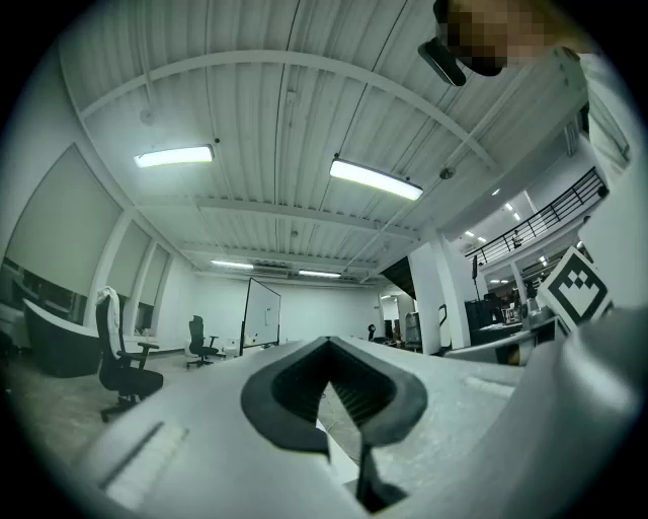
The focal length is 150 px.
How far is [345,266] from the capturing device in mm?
3992

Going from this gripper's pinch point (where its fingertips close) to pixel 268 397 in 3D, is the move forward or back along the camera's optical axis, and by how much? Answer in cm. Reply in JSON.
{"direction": "back", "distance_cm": 5.1}

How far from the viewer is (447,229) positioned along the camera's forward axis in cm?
238.3

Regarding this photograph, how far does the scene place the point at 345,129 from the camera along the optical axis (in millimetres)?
1267

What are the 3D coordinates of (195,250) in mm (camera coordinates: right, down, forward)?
(-3216, -226, 3122)

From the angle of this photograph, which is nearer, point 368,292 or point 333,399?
point 333,399

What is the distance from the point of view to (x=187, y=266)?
3547 millimetres

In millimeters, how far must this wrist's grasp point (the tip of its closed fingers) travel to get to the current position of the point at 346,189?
2192

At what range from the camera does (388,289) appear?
508.3cm

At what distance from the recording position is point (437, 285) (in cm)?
281.8

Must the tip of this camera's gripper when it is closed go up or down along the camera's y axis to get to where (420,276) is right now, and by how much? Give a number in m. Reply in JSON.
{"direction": "down", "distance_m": 0.297}

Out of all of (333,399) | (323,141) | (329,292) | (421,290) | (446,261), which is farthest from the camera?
(329,292)

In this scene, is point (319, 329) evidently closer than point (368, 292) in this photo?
Yes

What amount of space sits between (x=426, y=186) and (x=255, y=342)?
310.2 cm

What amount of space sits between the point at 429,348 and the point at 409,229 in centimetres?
242.9

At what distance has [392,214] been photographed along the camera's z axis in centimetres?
246.4

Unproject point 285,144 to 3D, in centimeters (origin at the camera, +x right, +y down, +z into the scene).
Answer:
(-44.3, -126.2, 140.7)

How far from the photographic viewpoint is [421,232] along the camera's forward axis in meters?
2.738

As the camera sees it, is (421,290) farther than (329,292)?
No

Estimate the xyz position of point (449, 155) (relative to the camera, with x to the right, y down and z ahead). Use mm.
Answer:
(1532, -1299, 1366)

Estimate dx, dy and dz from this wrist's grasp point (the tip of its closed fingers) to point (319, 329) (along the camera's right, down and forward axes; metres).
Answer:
(-0.197, 2.085, 4.308)

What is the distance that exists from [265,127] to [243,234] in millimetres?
2221

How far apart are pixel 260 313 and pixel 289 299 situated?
8.562 feet

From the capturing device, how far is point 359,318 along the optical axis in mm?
4859

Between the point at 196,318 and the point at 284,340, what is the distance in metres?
2.405

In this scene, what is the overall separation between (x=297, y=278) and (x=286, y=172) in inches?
135.83

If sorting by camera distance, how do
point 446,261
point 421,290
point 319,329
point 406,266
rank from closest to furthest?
point 446,261 → point 421,290 → point 406,266 → point 319,329
